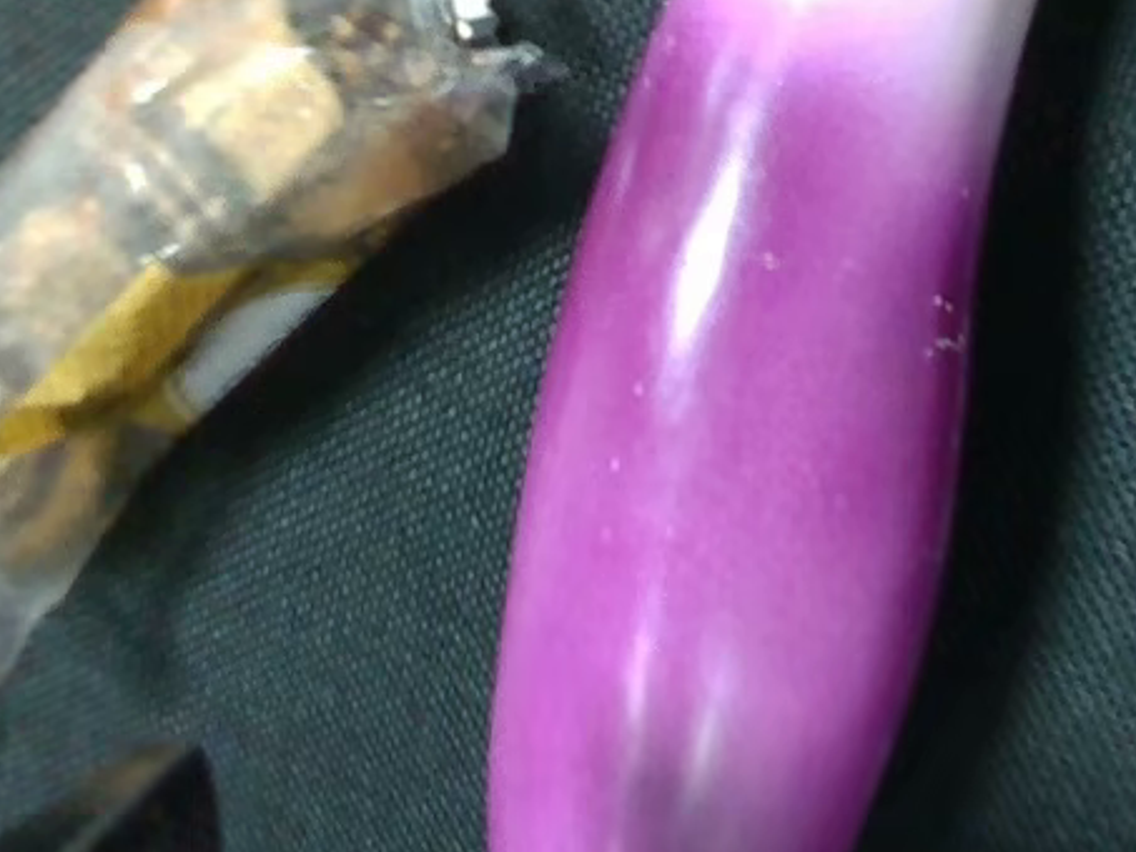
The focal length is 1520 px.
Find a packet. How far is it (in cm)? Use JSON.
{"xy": [309, 78], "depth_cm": 17.0}
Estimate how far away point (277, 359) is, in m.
0.221
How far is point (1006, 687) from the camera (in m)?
0.196
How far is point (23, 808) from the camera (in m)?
0.257
